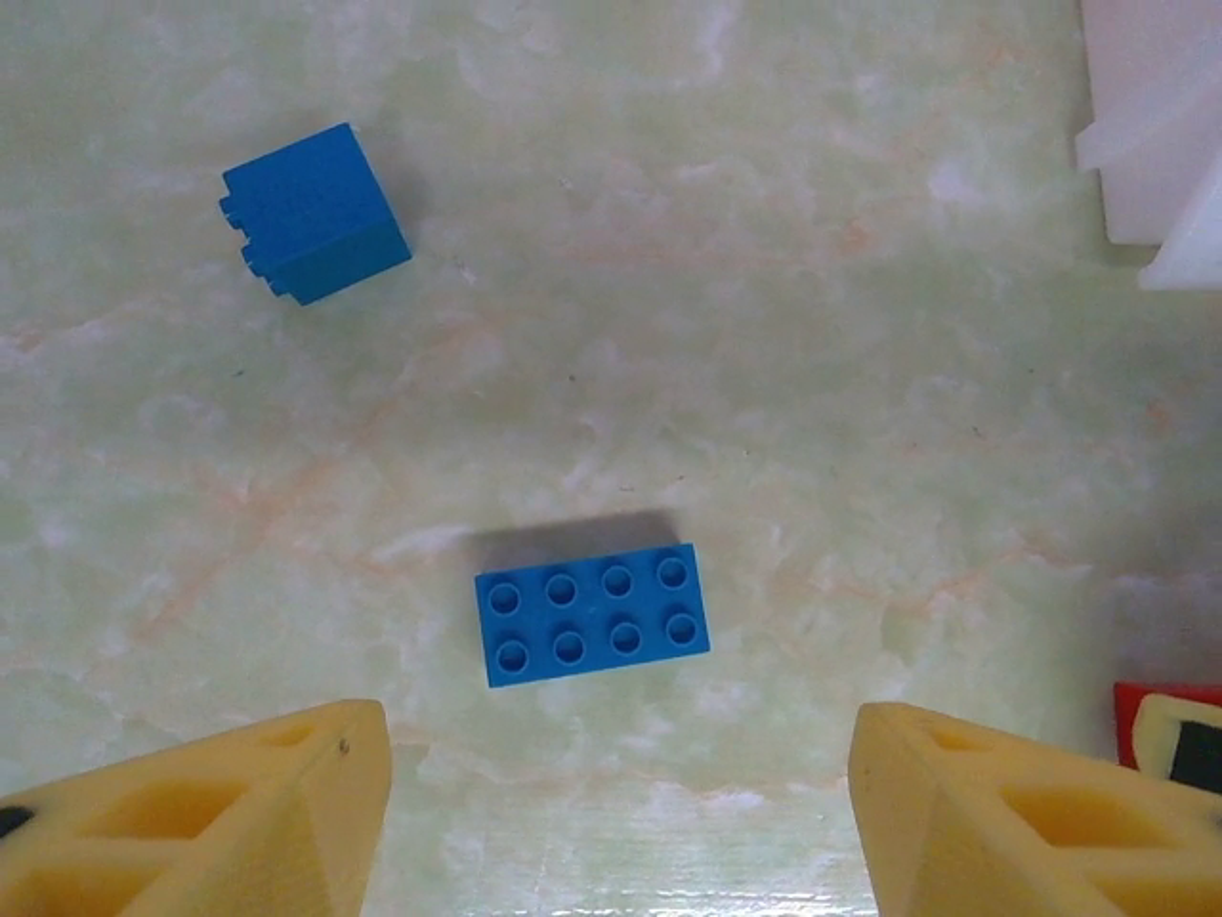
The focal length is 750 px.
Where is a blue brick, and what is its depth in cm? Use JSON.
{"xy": [592, 616], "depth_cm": 21.4}
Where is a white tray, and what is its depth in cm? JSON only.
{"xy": [1156, 134], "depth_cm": 23.6}
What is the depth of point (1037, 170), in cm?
26.6
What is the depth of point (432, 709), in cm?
22.5
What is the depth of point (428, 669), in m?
0.227
